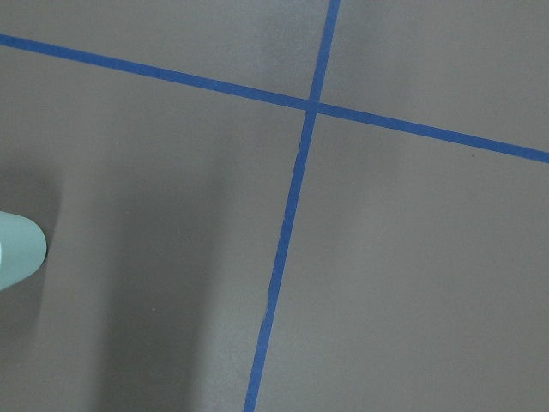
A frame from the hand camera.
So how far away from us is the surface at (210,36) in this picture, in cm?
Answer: 37.1 cm
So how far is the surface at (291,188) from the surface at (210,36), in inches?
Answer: 6.4 in
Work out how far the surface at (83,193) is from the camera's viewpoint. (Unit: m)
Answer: 0.361 m
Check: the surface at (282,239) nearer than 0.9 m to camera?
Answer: Yes
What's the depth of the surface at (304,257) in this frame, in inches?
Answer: 14.5 in
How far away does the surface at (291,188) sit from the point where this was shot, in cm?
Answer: 37.0 cm
